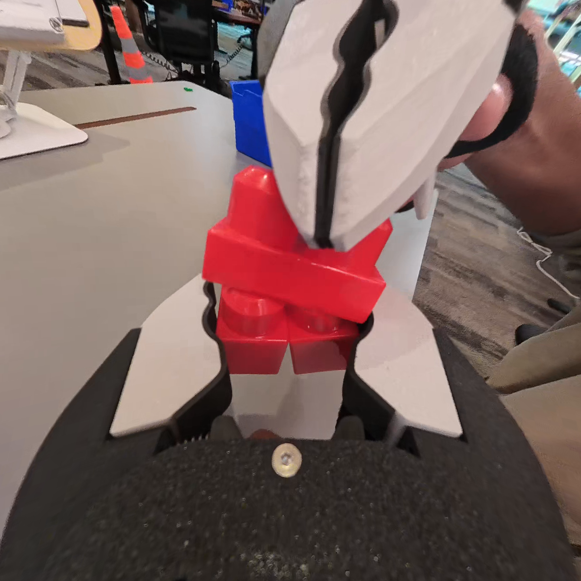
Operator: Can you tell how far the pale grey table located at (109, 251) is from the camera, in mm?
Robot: 258 mm.
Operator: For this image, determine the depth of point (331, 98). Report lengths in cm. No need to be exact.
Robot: 6 cm.
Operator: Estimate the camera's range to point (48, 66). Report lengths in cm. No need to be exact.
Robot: 244 cm.
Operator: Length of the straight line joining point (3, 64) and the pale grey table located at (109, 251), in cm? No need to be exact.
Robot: 379 cm.
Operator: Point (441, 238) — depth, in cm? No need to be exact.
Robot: 192 cm.
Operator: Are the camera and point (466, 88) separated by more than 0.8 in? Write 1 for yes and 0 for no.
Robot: 1
